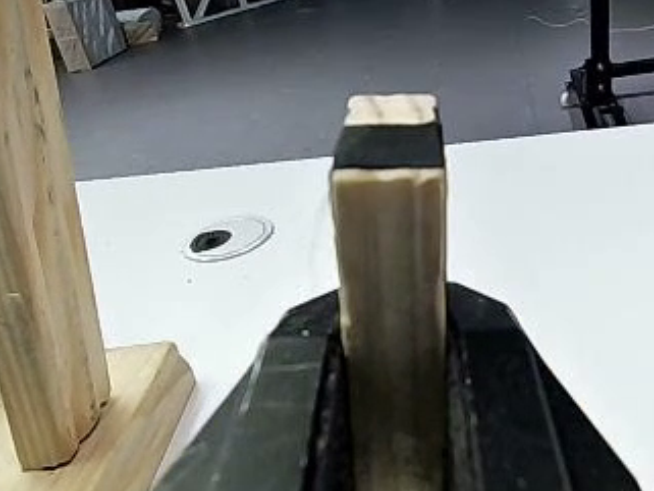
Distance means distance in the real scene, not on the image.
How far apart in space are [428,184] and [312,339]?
2.5cm

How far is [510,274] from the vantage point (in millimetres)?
311

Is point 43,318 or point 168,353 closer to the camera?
point 43,318

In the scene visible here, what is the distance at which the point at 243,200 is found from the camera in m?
0.470

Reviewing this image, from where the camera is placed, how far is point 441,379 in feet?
0.245

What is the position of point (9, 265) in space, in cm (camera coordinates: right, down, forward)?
(-9.4, 0.6, 19.4)

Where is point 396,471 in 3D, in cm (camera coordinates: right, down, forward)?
(0.9, 3.0, 8.1)

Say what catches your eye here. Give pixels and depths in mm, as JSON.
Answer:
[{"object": "round grommet", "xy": [223, 237], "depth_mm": 421}, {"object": "short wooden bar", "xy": [390, 339], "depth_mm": 73}]

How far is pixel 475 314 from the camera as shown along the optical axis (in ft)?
0.251

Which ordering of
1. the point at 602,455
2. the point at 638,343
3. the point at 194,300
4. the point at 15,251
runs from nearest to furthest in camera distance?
the point at 602,455, the point at 15,251, the point at 638,343, the point at 194,300

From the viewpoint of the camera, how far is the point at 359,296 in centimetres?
7.2

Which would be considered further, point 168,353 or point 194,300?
point 194,300

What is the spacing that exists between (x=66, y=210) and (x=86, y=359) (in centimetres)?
5.4

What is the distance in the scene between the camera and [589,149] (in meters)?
0.417

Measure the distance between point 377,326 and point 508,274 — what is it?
254 mm

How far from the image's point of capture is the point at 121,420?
0.235m

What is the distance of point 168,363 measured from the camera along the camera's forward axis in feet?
0.880

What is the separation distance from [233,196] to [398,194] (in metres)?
0.425
